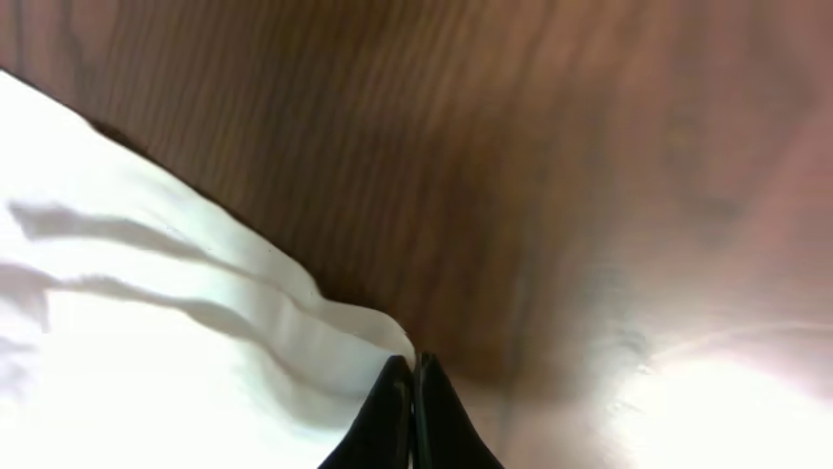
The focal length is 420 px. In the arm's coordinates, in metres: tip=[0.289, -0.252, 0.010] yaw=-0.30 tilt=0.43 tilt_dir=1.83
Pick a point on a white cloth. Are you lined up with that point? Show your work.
White cloth: at (186, 362)
Spot straight below the gripper: (430, 356)
Gap right in the picture: about -0.078 m
Gap up in the picture: about -0.009 m
Picture right, in the arm's axes = (cos(yaw), sin(yaw)) = (cos(-0.30), sin(-0.30)) = (0.955, -0.296)
Picture up, in the arm's axes = (-sin(yaw), cos(yaw)) = (0.296, 0.955)
Move = gap right * picture right + gap up * picture up = -0.078 * (0.955, -0.296) + (-0.009) * (0.296, 0.955) = (-0.077, 0.014) m
Target = tip + move = (0.289, -0.252) + (-0.077, 0.014) = (0.212, -0.238) m
Distance to move = sqrt((-0.077)^2 + 0.014^2) = 0.078 m
Lined up (within 0.02 m)? 0.078 >= 0.02, so no
